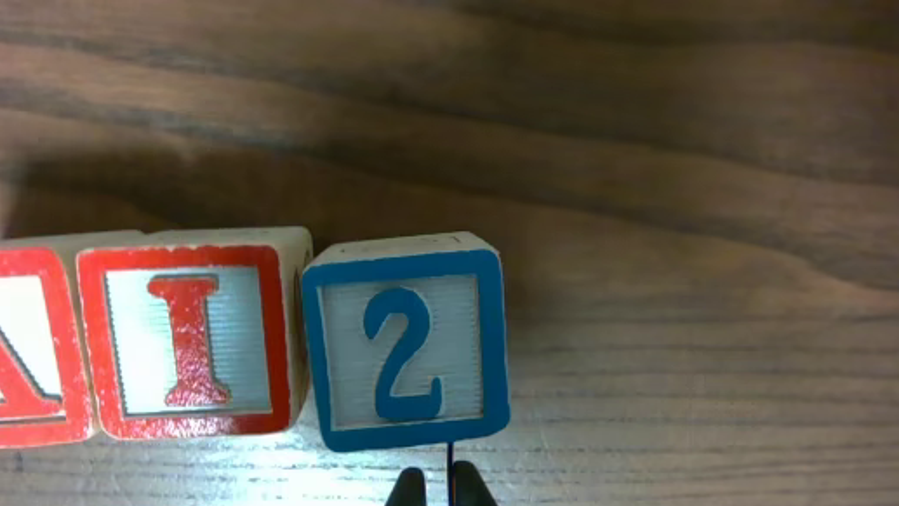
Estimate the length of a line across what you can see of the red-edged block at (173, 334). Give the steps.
True span ≈ 3.1 cm
Endpoints: (87, 339), (299, 329)
Apparent span = √((299 − 87)² + (339 − 329)²) = 212 px
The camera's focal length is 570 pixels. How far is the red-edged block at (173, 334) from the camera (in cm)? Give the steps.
Depth = focal length × true span / apparent span = 570 × 3.1 / 212 = 8.3 cm
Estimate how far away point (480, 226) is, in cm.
11.1
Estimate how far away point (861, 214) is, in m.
0.114
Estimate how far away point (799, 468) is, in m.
0.125
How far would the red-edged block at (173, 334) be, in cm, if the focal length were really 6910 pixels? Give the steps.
Depth = focal length × true span / apparent span = 6910 × 3.1 / 212 = 101.0 cm
